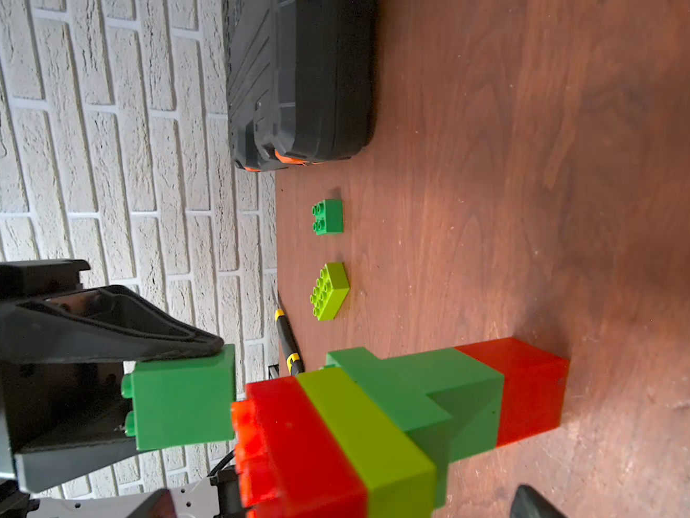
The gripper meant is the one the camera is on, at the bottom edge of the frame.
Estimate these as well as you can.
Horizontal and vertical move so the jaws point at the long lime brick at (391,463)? right: 0.012 meters, up: 0.012 meters
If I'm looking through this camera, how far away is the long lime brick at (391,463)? 0.093 meters
